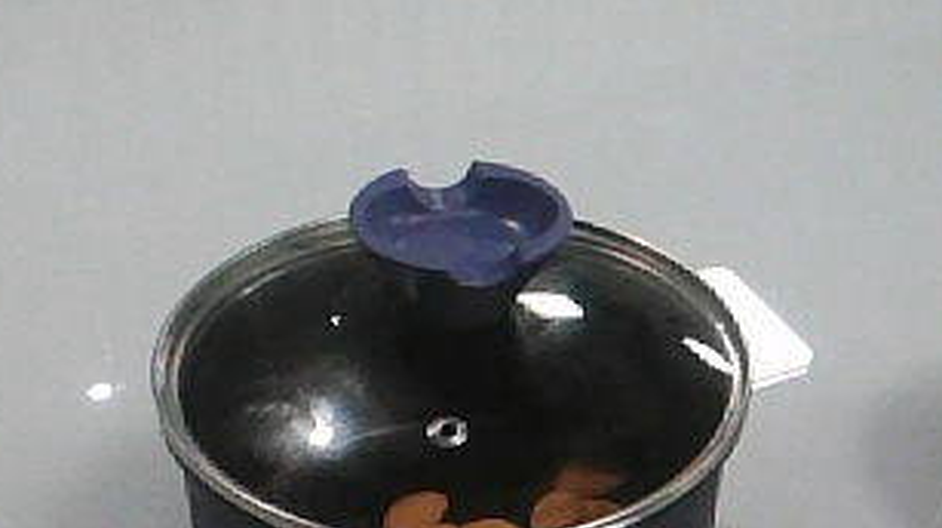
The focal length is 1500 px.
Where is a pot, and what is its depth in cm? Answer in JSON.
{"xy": [452, 403], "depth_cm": 42.0}
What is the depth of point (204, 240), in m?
0.652
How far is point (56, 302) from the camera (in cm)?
60.7
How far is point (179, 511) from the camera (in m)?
0.510
